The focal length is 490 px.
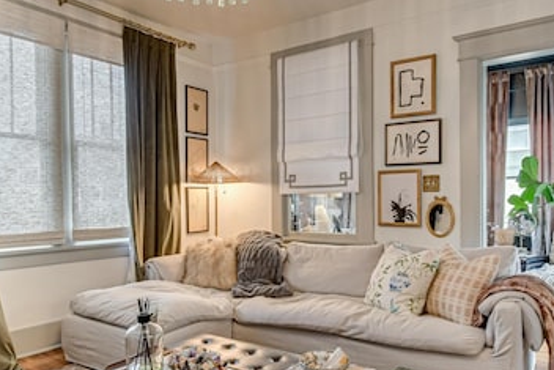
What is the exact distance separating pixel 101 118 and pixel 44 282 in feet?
4.43

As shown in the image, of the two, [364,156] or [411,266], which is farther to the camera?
[364,156]

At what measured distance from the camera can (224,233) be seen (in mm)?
5195

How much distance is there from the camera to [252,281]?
3721mm

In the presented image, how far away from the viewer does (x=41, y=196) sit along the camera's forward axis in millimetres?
3707

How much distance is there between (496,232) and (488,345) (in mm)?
1584

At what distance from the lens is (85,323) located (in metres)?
3.33

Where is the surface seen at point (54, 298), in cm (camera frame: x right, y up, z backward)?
(-166, -84, -376)

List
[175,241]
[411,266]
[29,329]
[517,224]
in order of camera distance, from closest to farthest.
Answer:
[411,266] → [29,329] → [175,241] → [517,224]

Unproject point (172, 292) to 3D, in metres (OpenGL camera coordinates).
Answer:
(-0.74, -0.76, -3.55)

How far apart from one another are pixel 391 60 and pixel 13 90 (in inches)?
114

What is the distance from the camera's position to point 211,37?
510cm

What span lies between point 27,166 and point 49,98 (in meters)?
0.55

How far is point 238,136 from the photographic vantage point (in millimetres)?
5103

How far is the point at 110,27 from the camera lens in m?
4.16

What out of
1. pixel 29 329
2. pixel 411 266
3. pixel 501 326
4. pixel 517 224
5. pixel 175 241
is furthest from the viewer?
pixel 517 224

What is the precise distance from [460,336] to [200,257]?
82.8 inches

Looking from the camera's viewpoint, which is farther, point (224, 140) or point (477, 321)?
point (224, 140)

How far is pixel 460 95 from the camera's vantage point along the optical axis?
3721mm

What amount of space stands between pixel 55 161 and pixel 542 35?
3.66m

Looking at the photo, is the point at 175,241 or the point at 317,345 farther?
the point at 175,241

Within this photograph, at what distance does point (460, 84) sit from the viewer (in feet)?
12.2

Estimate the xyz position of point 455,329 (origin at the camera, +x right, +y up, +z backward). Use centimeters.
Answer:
(94, -76, -259)
